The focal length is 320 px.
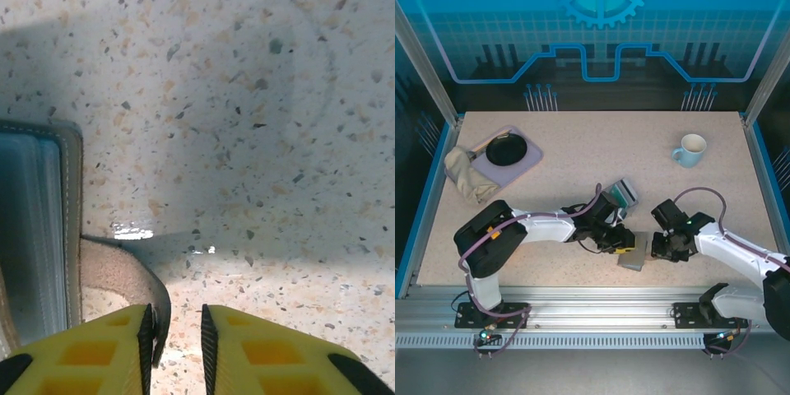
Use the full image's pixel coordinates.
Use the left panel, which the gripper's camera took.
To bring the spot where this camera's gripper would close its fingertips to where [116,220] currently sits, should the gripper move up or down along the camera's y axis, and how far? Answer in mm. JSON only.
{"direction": "up", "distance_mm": 27}

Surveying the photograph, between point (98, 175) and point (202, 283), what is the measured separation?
0.054 metres

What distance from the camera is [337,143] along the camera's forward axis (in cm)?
9.7

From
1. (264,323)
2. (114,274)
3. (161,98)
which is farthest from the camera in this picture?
(114,274)

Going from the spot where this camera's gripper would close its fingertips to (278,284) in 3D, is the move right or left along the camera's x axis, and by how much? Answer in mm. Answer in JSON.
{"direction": "right", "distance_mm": 34}

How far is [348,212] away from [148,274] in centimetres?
7.0

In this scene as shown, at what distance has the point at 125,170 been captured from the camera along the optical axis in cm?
10.8

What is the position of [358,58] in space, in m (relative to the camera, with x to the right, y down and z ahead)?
(0.043, -0.037, 0.089)

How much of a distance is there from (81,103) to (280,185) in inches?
2.70

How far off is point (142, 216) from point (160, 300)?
3.1cm

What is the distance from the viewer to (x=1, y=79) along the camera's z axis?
0.102 m

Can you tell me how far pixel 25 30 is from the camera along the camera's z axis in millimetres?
96

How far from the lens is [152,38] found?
3.65 inches

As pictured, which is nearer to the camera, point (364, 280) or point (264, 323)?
point (264, 323)

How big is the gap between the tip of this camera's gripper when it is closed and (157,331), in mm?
16

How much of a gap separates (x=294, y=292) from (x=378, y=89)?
0.069m

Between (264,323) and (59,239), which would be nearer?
(264,323)

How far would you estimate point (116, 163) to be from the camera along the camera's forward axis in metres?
0.107

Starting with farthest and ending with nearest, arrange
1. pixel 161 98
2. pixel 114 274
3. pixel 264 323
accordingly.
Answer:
pixel 114 274, pixel 161 98, pixel 264 323

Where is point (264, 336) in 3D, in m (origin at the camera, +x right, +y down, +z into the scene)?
(0.015, 0.031, 0.072)

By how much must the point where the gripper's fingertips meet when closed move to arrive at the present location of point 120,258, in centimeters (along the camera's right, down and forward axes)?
(-2.2, -1.3, 2.4)

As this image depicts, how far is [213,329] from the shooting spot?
74 millimetres

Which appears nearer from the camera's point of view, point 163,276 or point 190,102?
point 190,102

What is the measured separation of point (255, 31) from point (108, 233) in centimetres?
8.1

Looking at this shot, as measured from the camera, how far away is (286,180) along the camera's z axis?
0.336 ft

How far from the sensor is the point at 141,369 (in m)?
0.069

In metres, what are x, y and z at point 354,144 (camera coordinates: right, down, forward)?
(0.045, -0.015, 0.097)
